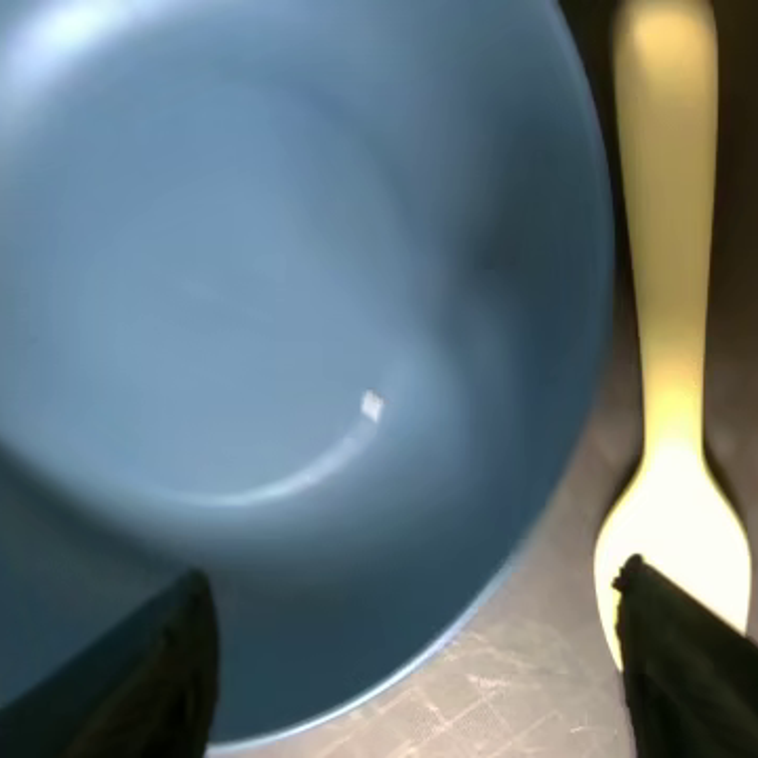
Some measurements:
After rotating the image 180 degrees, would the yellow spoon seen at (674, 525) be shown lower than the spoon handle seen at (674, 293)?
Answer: No
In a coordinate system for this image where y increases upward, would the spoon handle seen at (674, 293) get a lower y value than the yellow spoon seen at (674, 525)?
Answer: No
